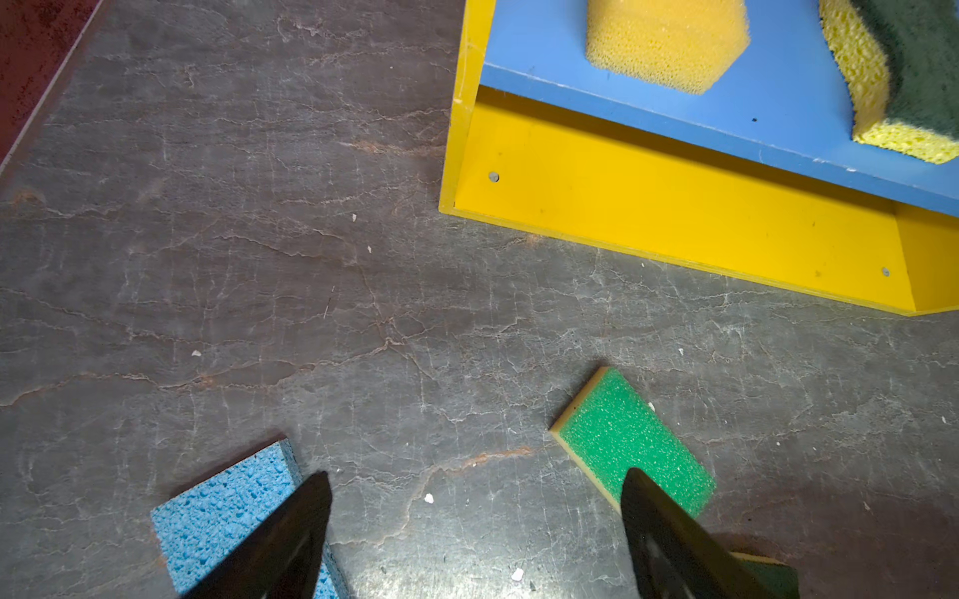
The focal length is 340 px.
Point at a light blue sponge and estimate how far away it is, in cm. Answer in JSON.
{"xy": [208, 518], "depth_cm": 20.4}
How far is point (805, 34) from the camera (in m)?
0.208
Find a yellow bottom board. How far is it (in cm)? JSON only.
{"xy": [594, 181], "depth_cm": 31.5}
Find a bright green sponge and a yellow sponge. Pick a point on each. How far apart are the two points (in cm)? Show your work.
Bright green sponge: at (611, 433), depth ~ 25.4 cm
Yellow sponge: at (671, 42), depth ~ 15.5 cm
Difference across the image ~ 20.6 cm
Depth difference = 25.4 - 15.5 = 9.9 cm
Total distance = sqrt(difference across the image**2 + depth difference**2) = sqrt(20.6**2 + 9.9**2) = 22.9 cm
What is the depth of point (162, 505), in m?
0.201
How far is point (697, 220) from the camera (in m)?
0.325
